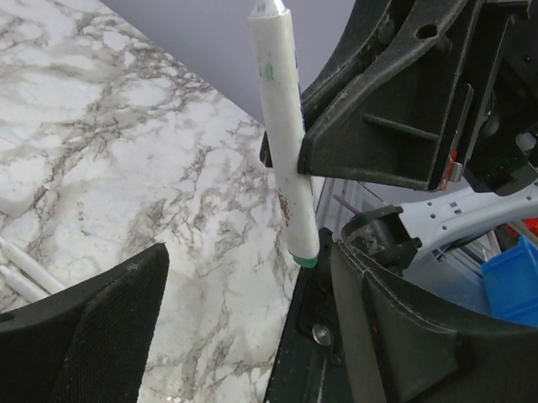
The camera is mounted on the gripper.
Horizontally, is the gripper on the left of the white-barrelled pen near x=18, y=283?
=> no
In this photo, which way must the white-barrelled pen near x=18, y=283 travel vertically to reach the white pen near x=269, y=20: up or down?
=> up
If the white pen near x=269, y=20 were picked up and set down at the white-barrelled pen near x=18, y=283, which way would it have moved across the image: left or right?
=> left
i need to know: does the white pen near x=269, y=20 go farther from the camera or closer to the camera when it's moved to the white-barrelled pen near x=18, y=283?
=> farther
